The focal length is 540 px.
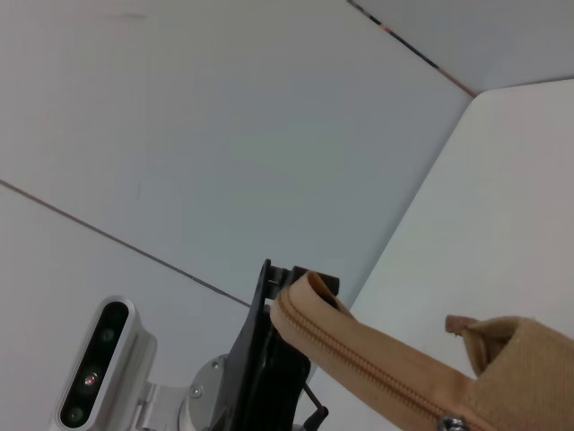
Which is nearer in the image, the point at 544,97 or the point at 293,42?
the point at 544,97

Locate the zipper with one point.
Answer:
(374, 370)

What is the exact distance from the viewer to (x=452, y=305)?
557 millimetres

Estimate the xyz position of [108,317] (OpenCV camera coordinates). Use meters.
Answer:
(-0.089, 0.048, 0.263)

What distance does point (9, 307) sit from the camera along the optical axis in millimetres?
636

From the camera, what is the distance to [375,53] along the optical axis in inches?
28.06

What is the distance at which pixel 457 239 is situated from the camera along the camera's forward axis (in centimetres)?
60.6

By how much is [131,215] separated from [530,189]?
447 mm

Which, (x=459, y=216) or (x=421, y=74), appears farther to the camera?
(x=421, y=74)

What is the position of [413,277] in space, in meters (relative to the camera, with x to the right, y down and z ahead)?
(0.142, 0.071, 0.648)

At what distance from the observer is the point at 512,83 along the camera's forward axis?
0.661 m

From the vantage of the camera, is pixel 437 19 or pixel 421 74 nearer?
pixel 437 19

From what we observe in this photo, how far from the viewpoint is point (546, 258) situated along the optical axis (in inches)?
18.86

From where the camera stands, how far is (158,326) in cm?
68.8

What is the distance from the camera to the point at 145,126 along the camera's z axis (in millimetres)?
650

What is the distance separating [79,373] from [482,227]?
1.471 feet

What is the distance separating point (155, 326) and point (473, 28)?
513 mm

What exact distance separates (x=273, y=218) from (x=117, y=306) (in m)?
0.449
